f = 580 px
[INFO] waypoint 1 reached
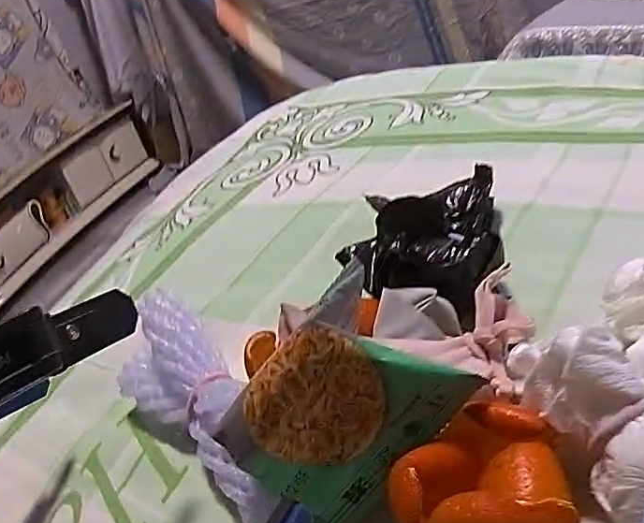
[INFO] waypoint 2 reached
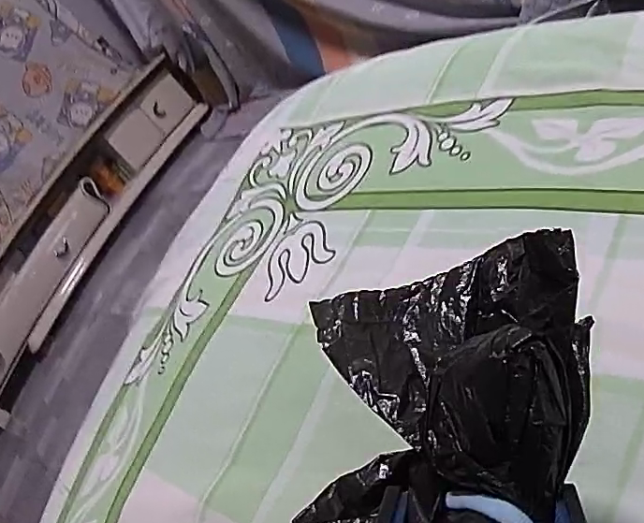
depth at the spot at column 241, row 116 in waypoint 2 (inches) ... 107
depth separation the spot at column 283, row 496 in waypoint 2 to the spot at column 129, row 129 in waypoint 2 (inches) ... 98
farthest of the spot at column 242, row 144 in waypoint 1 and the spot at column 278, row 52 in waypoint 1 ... spot at column 278, row 52 in waypoint 1
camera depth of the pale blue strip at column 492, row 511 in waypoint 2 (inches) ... 4
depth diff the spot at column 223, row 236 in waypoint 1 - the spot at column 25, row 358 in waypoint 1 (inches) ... 12
